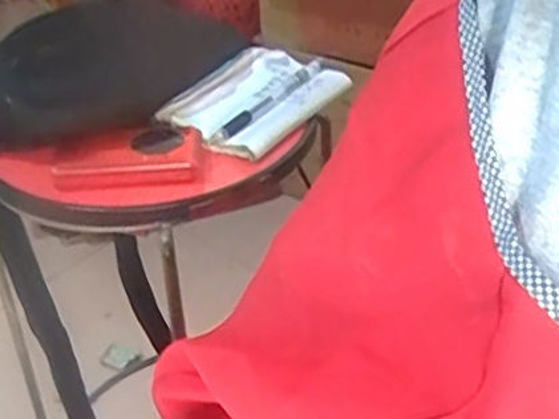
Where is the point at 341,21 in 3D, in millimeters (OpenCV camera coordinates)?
(89, -268, 1117)

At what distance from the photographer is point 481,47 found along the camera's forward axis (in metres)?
0.292

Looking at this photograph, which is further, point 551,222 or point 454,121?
point 454,121

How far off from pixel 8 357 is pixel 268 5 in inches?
27.29

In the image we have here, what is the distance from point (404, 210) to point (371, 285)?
0.144ft

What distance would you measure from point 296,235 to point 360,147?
75 millimetres

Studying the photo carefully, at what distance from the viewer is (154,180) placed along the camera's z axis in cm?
58.1

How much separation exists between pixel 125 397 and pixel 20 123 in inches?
18.28

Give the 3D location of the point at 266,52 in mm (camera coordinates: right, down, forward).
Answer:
(-12, -144, 719)

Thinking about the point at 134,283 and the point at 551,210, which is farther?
the point at 134,283

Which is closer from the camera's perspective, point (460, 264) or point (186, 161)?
point (460, 264)

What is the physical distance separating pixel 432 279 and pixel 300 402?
7.1 cm

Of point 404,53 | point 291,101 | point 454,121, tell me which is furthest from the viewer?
point 291,101

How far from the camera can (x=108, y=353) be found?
110.0cm

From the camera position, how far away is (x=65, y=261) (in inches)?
48.51

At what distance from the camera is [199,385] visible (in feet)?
1.315

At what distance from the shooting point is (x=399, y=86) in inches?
13.34

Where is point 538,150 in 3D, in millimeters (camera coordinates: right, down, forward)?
(91, -21, 273)

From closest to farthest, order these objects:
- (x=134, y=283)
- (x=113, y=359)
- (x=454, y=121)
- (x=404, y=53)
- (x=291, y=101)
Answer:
1. (x=454, y=121)
2. (x=404, y=53)
3. (x=291, y=101)
4. (x=134, y=283)
5. (x=113, y=359)

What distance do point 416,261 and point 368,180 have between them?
45mm

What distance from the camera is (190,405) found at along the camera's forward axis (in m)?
0.404

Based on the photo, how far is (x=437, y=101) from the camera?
31.4cm

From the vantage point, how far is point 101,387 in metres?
1.066
